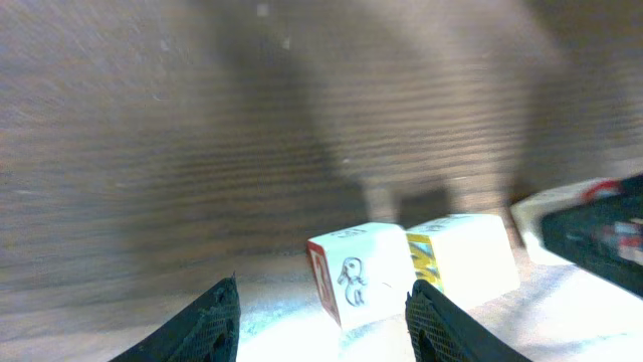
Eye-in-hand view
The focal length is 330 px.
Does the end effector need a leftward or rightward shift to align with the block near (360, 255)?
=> Right.
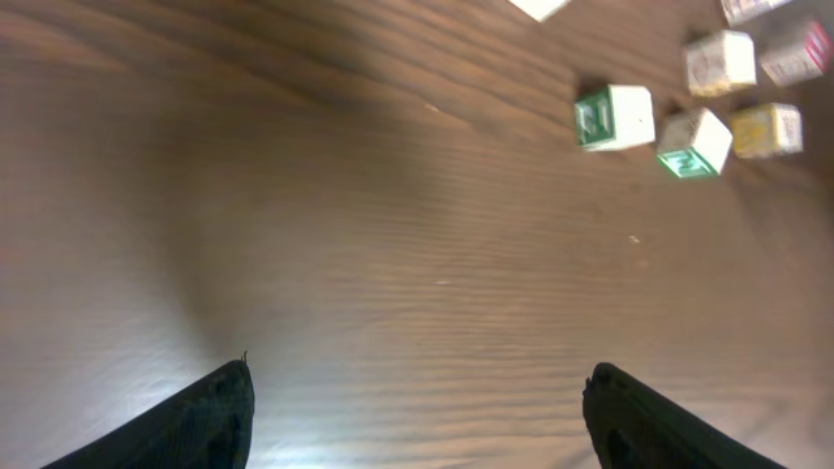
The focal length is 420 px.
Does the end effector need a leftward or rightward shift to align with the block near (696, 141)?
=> Right.
